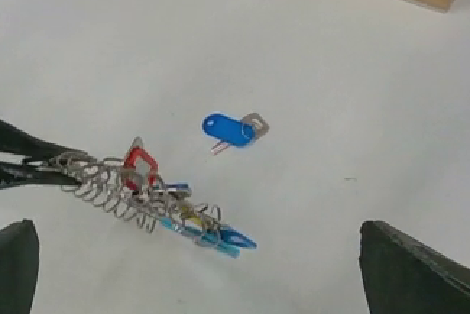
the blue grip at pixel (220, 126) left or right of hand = right
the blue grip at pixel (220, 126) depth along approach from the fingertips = 25.0 centimetres
